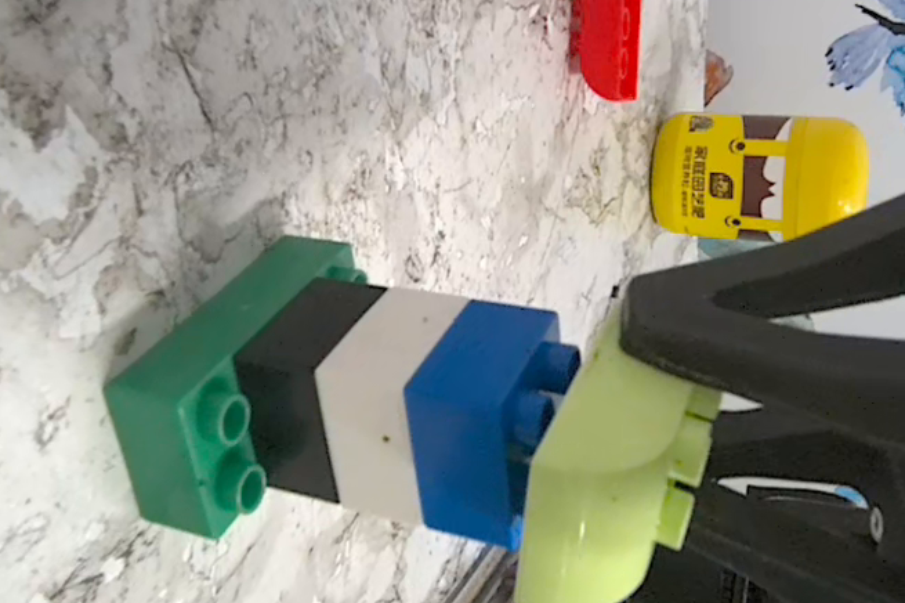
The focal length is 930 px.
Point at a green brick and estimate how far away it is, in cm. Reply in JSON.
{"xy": [174, 399], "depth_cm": 17.2}
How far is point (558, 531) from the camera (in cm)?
14.6
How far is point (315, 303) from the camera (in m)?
0.198
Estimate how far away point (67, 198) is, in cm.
16.7
